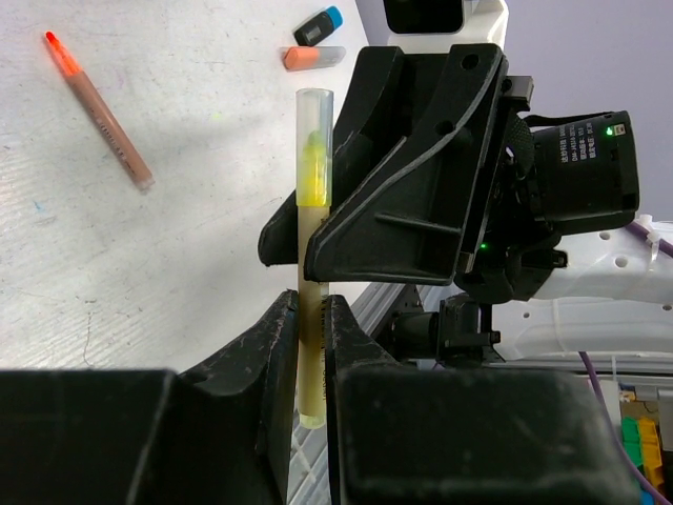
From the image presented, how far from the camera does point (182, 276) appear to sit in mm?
312

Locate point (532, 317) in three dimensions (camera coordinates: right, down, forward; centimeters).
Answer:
(21.6, 6.4, 43.5)

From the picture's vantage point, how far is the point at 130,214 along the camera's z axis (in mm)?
284

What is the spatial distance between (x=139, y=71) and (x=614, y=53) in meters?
0.601

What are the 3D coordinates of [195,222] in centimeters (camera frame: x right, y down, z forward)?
(-10.6, -2.7, 32.7)

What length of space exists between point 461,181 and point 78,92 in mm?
245

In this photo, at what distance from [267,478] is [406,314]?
49.8 centimetres

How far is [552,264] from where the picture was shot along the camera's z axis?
0.952 feet

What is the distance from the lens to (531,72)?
0.606 meters

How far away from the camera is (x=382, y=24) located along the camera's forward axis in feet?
2.165

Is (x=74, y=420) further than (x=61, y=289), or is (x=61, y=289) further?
(x=61, y=289)

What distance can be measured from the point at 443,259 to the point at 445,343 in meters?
0.336

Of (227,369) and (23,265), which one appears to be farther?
(23,265)

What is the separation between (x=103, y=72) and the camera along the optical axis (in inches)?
11.02

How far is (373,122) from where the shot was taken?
0.184 m

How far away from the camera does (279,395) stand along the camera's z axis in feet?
0.309

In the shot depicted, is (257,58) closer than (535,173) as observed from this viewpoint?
No

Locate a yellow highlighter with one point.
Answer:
(308, 225)

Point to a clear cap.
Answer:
(314, 112)

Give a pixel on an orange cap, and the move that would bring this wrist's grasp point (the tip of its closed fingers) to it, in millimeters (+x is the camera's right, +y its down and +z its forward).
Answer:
[314,56], offset (-10, -246, 321)
